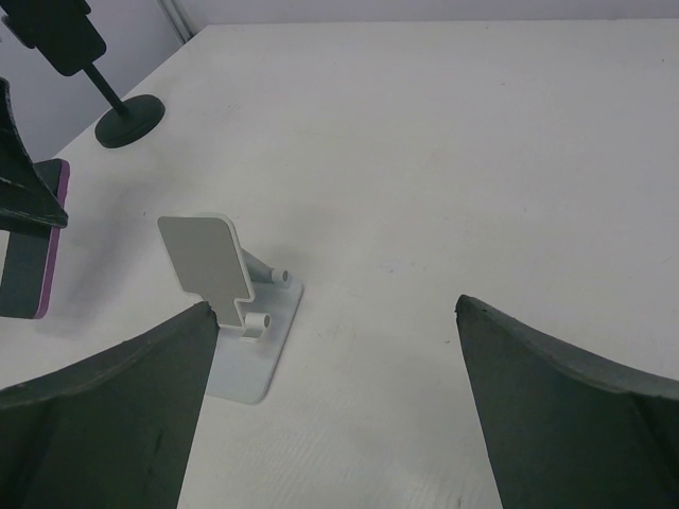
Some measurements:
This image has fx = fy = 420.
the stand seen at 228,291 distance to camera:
0.29 metres
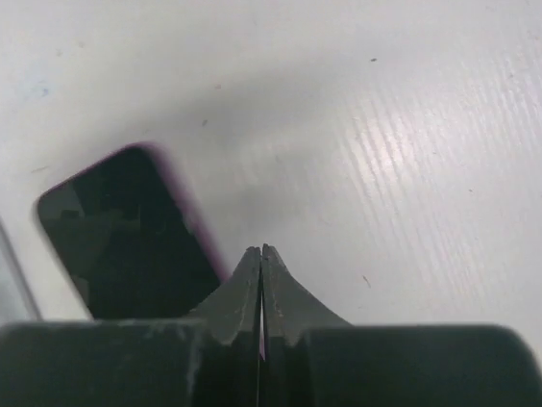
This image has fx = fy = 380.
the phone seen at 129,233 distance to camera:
0.17 metres
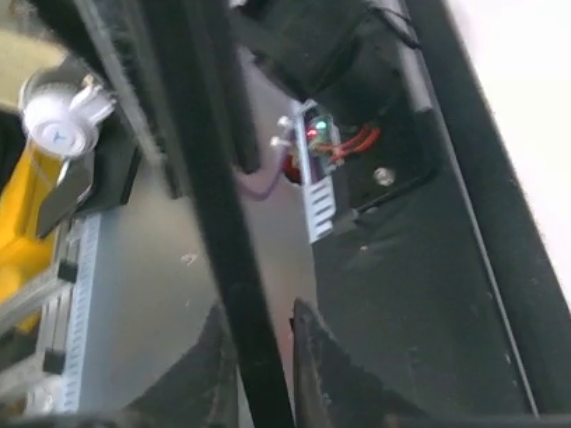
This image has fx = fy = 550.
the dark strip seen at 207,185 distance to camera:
0.09 metres
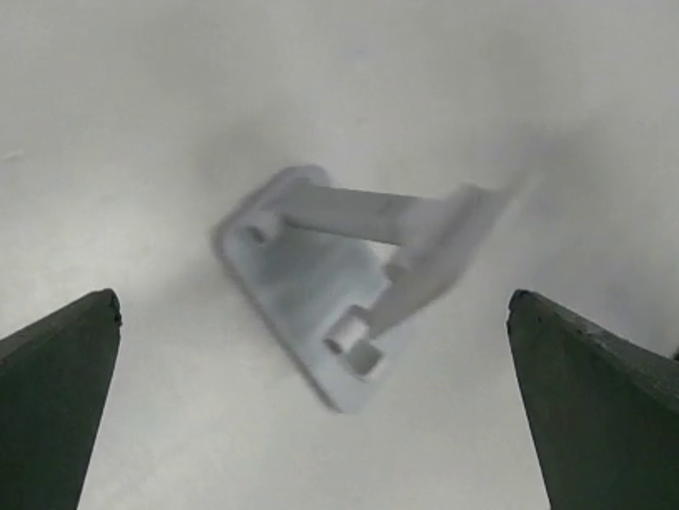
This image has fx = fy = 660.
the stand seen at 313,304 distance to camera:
0.31 metres
